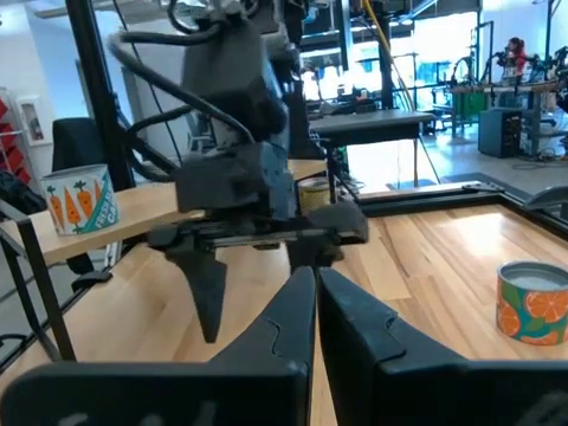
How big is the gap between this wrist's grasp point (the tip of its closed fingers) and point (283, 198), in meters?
0.199

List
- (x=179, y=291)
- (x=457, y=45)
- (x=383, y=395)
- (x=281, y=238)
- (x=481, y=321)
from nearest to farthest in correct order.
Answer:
(x=383, y=395) < (x=281, y=238) < (x=481, y=321) < (x=179, y=291) < (x=457, y=45)

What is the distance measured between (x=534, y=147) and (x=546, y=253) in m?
4.877

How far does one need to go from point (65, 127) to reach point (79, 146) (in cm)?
9.8

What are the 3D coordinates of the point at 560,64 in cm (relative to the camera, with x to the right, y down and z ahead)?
(291.7, -156.6, 402.5)

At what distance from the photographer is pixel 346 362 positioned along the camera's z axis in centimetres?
7.6

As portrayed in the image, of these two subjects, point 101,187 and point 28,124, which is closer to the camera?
point 101,187

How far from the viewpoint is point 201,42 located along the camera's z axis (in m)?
0.260

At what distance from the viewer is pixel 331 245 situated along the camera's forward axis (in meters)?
0.277

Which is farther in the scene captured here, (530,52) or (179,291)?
(530,52)

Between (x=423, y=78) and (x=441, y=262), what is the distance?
4.782 meters

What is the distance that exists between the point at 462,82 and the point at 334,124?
413.8cm

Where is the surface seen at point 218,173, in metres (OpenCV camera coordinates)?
(-0.044, -0.026, 0.256)

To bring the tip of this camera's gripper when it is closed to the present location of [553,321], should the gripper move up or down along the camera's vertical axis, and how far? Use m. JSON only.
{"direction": "down", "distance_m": 0.079}

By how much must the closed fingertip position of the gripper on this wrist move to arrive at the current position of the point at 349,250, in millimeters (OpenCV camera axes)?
(94, 40, 501)

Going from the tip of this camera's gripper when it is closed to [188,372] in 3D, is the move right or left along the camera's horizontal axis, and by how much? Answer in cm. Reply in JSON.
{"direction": "left", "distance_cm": 1.9}

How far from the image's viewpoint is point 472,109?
4949mm

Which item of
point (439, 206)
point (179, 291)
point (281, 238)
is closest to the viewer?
point (281, 238)

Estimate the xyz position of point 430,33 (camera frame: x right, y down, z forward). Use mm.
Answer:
(1734, -2123, 4541)

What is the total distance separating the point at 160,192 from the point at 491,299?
0.429m

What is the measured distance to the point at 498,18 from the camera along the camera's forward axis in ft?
14.337

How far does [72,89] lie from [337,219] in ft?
18.264

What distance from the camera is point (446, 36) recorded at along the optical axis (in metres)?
4.526

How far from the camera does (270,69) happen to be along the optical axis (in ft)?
0.917

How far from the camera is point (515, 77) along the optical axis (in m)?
4.237

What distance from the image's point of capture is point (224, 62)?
0.260m

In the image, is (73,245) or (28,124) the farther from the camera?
(28,124)
